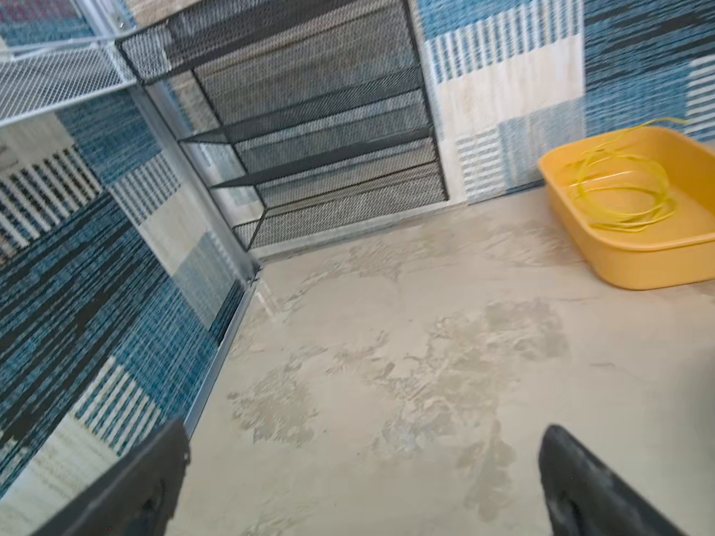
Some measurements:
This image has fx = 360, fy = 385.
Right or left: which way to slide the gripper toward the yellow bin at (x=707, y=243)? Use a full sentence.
Relative to the gripper, the yellow bin at (x=707, y=243) is on the right.
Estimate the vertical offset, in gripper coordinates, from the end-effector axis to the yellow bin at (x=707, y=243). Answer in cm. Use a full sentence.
The up/down move of the end effector in its own frame that lines it up with the yellow bin at (x=707, y=243) is 6.1 cm down.
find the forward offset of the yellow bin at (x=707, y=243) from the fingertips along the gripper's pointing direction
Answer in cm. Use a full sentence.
Along where the gripper points, the separation between its tips and the yellow bin at (x=707, y=243) is 22.2 cm.
